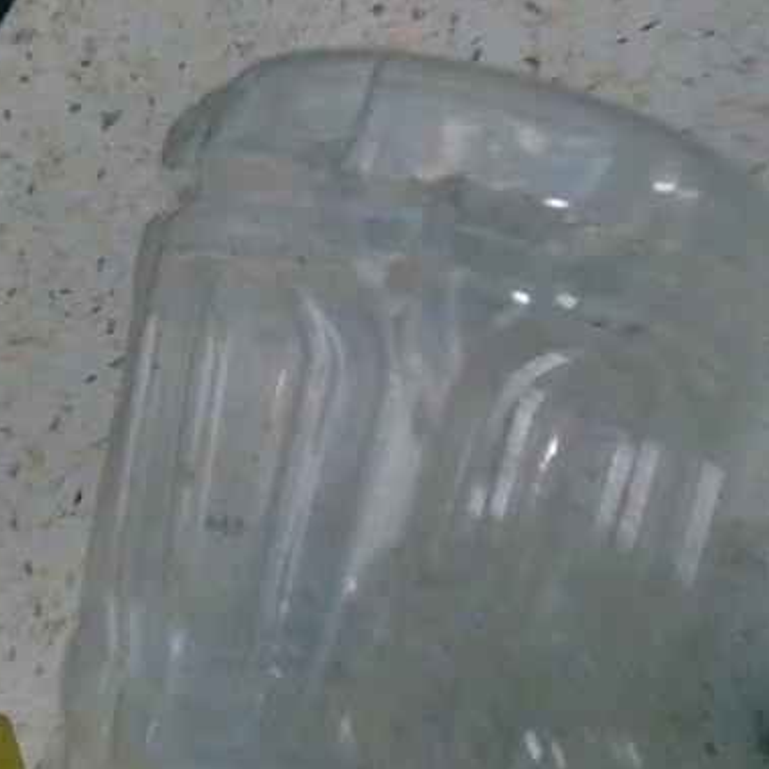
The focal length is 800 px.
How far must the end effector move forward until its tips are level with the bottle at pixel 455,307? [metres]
0.057
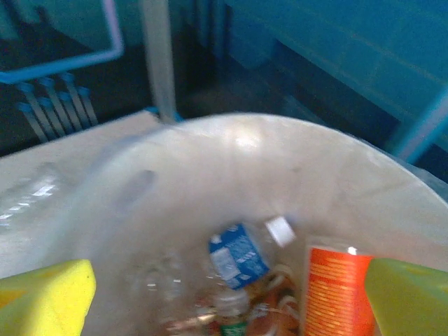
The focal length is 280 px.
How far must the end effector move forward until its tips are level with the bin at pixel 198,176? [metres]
0.158
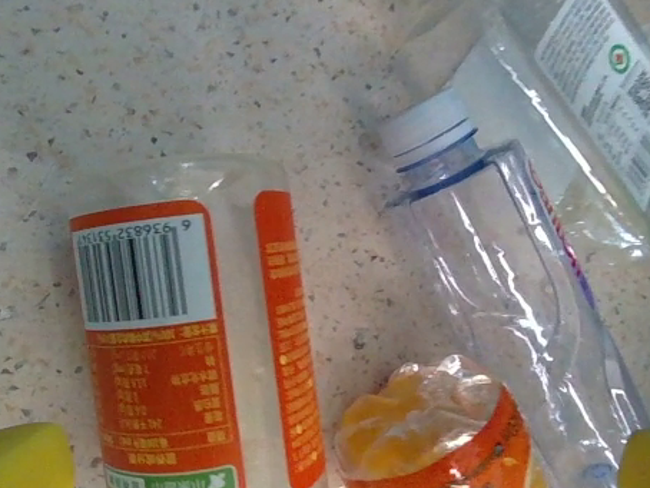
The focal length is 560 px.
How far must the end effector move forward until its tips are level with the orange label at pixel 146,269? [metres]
0.042
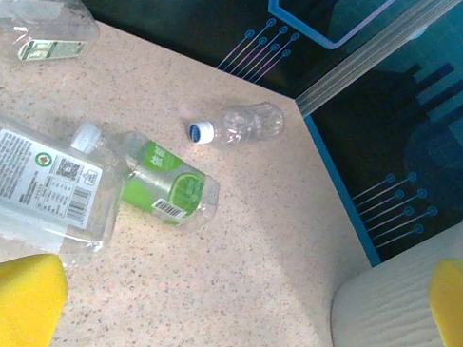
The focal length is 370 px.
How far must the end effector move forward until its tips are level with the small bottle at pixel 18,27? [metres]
0.295
